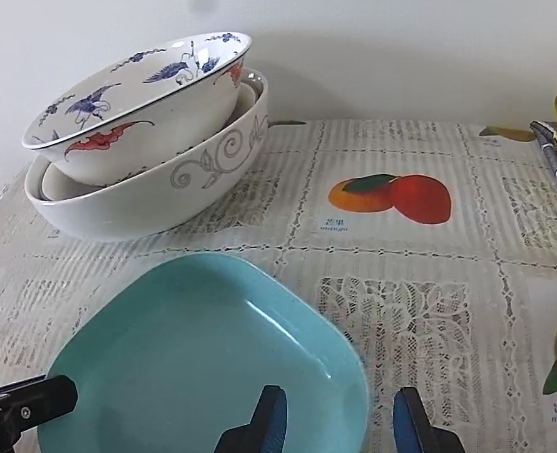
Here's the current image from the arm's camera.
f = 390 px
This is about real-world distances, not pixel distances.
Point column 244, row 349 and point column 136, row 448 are 73 mm apart.
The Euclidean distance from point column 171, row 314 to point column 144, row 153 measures 97 mm.
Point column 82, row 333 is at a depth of 178 mm.
